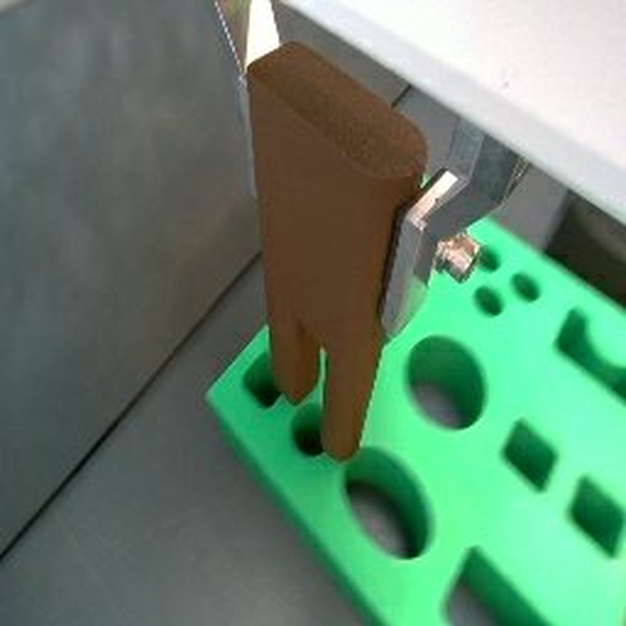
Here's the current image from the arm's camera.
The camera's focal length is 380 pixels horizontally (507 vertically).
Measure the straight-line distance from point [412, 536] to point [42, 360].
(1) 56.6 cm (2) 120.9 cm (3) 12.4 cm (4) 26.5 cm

(4) 26.5 cm

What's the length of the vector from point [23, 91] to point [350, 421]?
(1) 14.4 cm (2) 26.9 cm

(2) 26.9 cm

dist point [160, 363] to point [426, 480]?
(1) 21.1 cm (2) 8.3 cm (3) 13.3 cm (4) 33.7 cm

(1) 21.1 cm

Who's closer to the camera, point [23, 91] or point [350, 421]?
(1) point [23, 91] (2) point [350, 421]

(2) point [350, 421]

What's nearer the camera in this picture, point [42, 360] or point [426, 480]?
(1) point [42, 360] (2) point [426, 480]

(2) point [426, 480]

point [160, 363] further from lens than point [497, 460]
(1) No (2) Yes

(2) Yes

